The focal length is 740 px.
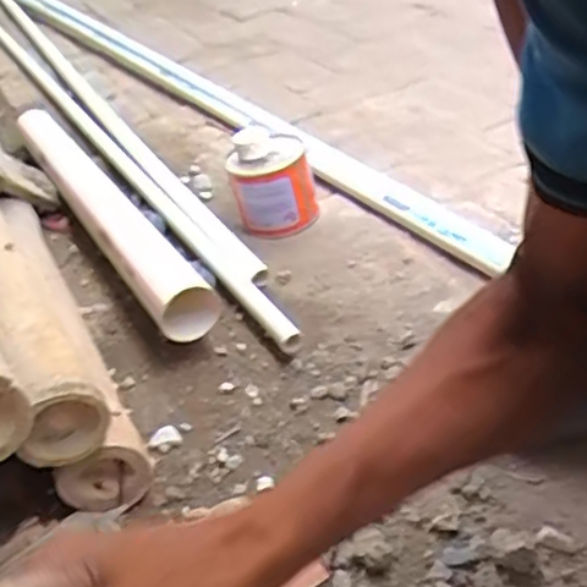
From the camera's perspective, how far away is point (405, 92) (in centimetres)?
122.6

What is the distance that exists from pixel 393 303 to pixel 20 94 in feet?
3.47

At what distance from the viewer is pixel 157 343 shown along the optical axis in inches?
31.02

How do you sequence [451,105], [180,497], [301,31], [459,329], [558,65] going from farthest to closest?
[301,31], [451,105], [180,497], [459,329], [558,65]

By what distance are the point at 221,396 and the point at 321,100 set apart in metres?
0.70

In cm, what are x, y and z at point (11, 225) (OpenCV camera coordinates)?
(-32.1, -7.7, 84.0)

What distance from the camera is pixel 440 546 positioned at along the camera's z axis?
1.787ft

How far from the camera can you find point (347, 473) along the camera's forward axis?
1.146 feet

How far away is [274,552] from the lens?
32.2 cm

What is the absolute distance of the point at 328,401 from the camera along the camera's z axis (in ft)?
2.22

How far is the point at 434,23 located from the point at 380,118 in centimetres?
45.1

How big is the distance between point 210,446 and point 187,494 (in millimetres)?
48

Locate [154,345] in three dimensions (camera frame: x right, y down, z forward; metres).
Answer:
(-0.147, 0.055, 0.785)

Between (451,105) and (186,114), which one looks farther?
(186,114)

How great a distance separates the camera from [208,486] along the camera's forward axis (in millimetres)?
618

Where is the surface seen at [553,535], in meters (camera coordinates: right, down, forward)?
(0.190, 0.176, 0.542)

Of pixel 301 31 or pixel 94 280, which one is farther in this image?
pixel 301 31

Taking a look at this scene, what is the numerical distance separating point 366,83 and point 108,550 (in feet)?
3.65

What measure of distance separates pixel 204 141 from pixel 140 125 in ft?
0.54

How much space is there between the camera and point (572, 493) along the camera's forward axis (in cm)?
56.6

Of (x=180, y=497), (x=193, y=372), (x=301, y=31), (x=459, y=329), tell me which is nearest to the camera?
(x=459, y=329)

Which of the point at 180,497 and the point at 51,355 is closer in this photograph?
the point at 51,355

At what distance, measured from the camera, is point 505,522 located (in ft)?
1.82
